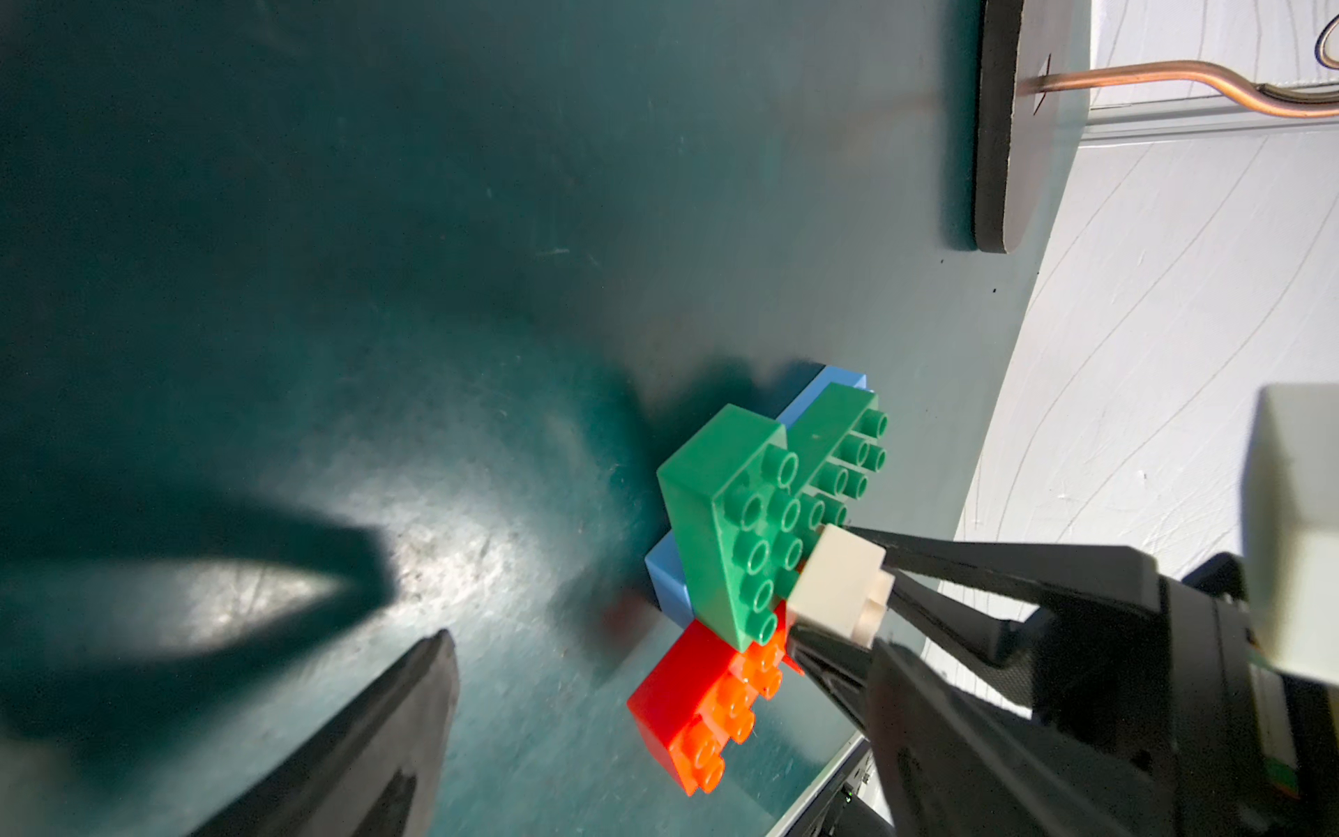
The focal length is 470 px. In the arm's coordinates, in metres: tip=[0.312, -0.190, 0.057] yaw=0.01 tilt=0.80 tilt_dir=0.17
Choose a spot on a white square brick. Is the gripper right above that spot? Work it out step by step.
White square brick: pixel (837, 588)
Going straight down, the gripper lands at: (542, 566)
Error right in the image: about 0.070 m
Error up in the image: about -0.019 m
Image right, in the arm's axes = (cos(yaw), sin(yaw)) = (cos(0.01), sin(0.01)) = (1.000, 0.010)
Image up, in the arm's axes = (-sin(yaw), cos(yaw)) = (-0.010, 1.000)
Move = error right * image right + error up * image up = 0.070 * (1.000, 0.010) + (-0.019) * (-0.010, 1.000) = (0.070, -0.018) m
Goal = tip + move = (0.312, -0.190) + (0.070, -0.018) = (0.382, -0.208) m
Length of the move = sqrt(0.070^2 + (-0.018)^2) = 0.072 m
Lined up (within 0.02 m)? 0.072 >= 0.02, so no
